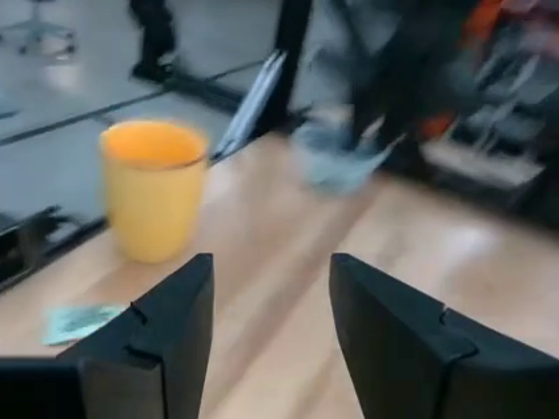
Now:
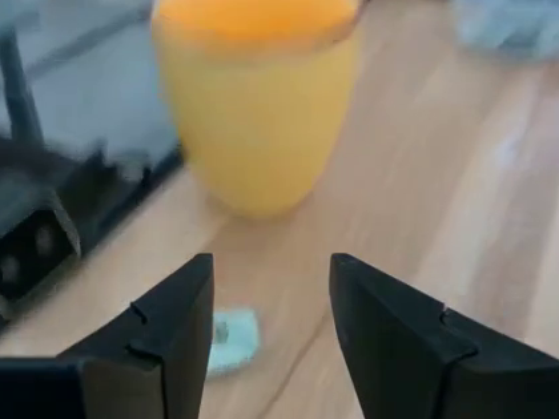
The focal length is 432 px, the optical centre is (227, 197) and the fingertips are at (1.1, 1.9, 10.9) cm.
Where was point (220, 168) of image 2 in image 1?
[126, 227]
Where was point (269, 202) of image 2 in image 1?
[152, 255]
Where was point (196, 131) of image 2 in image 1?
[117, 208]
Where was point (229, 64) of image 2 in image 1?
[136, 172]
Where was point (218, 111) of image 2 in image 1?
[129, 195]
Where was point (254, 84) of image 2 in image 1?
[148, 184]
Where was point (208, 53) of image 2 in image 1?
[127, 164]
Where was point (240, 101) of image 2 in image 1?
[140, 192]
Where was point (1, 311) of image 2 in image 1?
out of view
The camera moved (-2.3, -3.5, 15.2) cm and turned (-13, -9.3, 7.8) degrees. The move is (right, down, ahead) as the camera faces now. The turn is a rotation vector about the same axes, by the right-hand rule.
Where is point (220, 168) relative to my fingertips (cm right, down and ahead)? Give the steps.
In image 1: (126, 227)
Lens distortion: small, but there's too little parallax to triangulate reliably
Estimated depth ≈ 19.8 cm
Right of the camera = (x - centre x) · depth / focal length = (220 - 227) · 19.8 / 432 = -0.3 cm
Down from the camera = (y - centre y) · depth / focal length = (168 - 197) · 19.8 / 432 = -1.3 cm
Offset = (right, down, depth) - fingertips = (-0.3, -1.3, 19.8) - (1.1, 1.9, 10.9) = (-1.4, -3.2, 8.9) cm
Between the fingers? no
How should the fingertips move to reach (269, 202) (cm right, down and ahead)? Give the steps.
In image 1: (152, 255)
Lens distortion: small
Corrected for the turn = (152, 255) rotated by (13, 9.3, -7.8) degrees = (225, 161)
Parallax in x = 225 - 269 = -44 px
Pixels from centre = 225 - 227 = -2 px
Depth = (focal length · move right - pixels from centre · move ahead) / parallax = (432 · (-2.3) - (-2) · 15.2) / (-44) = (-993.6 - (-30.4)) / (-44) = -963.2 / (-44) = 21.9 cm
Right of the camera = (x - centre x) · depth / focal length = (269 - 227) · 21.9 / 432 = 2.1 cm
Down from the camera = (y - centre y) · depth / focal length = (202 - 197) · 21.9 / 432 = 0.3 cm
Offset = (right, down, depth) - fingertips = (2.1, 0.3, 21.9) - (1.1, 1.9, 10.9) = (1.0, -1.6, 11.0) cm
Between the fingers? no
